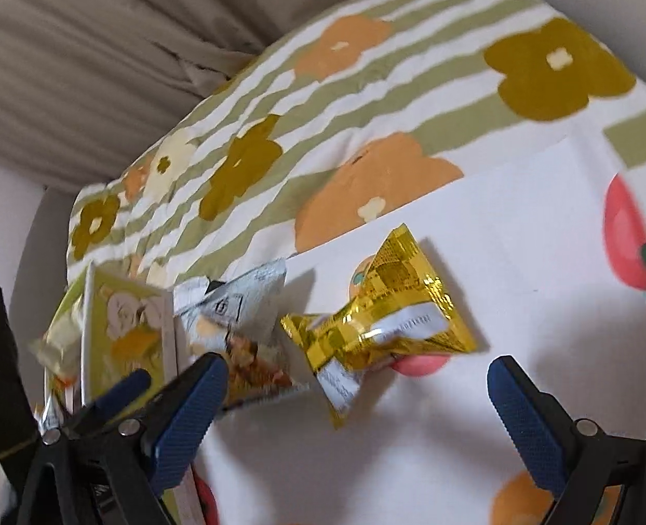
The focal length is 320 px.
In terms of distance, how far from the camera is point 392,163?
0.486 meters

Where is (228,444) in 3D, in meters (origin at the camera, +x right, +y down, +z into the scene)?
(-0.092, 0.169, 0.254)

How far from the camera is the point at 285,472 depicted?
0.214 meters

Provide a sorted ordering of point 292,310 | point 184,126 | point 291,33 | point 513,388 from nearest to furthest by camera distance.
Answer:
point 513,388, point 292,310, point 291,33, point 184,126

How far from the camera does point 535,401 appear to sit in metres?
0.071

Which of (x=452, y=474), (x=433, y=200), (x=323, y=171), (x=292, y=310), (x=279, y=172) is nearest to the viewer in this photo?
(x=452, y=474)

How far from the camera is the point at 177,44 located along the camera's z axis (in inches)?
33.77

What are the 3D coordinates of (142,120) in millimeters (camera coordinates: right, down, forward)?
(-846, -648, 1190)

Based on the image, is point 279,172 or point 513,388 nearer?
point 513,388

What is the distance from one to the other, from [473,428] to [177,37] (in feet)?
4.166

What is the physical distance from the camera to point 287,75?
764 mm

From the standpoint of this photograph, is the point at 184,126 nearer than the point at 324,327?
No

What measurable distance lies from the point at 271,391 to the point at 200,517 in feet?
0.685

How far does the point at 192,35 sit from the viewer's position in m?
0.834

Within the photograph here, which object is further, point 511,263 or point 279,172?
point 279,172

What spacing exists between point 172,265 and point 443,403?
0.761 m

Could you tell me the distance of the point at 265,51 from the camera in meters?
0.876

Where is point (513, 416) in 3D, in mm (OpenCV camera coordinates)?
(60, 50, 80)

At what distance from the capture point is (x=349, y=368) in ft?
0.561

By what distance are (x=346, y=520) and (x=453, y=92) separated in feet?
1.946

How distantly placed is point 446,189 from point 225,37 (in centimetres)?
113.5

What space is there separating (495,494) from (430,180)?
0.407 m

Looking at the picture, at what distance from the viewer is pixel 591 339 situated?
5.09 inches
